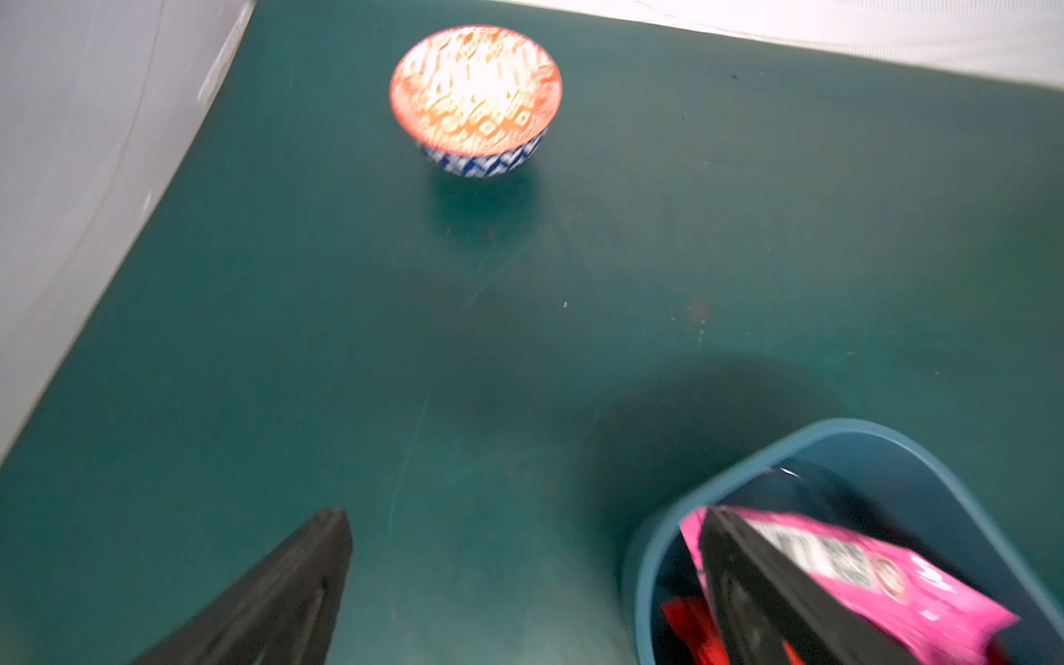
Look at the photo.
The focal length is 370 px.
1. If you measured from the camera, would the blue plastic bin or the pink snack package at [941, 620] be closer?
the pink snack package
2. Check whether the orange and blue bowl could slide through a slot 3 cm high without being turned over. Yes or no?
no
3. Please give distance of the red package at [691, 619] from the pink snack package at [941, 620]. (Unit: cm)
9 cm
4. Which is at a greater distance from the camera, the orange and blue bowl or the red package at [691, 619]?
the orange and blue bowl
